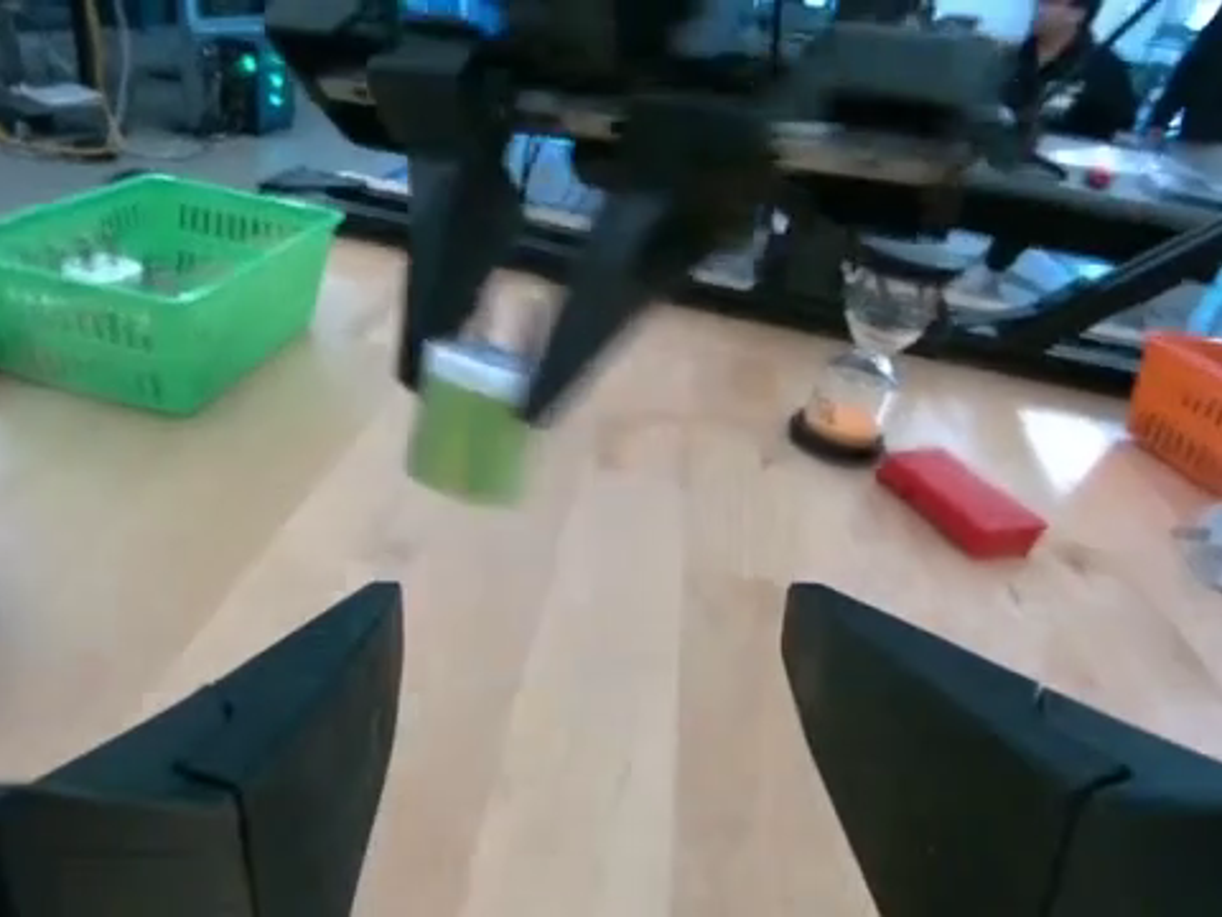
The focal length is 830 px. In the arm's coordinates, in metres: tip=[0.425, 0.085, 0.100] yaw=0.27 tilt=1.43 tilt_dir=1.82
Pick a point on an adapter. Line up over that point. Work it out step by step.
Adapter: pixel (464, 421)
Spot straight below the gripper: below the picture
Error right in the picture ≈ -0.020 m
Error up in the picture ≈ 0.099 m
Picture right, in the arm's axes = (cos(yaw), sin(yaw)) = (cos(0.27), sin(0.27)) = (0.964, 0.267)
Picture up, in the arm's axes = (-sin(yaw), cos(yaw)) = (-0.267, 0.964)
Move = error right × picture right + error up × picture up = -0.020 × (0.964, 0.267) + 0.099 × (-0.267, 0.964) = (-0.046, 0.090) m
Target = tip + move = (0.425, 0.085) + (-0.046, 0.090) = (0.379, 0.175) m
Distance to move = √((-0.046)² + 0.090²) = 0.101 m
Lined up to begin with (within 0.02 m)? 0.101 ≥ 0.02, so no
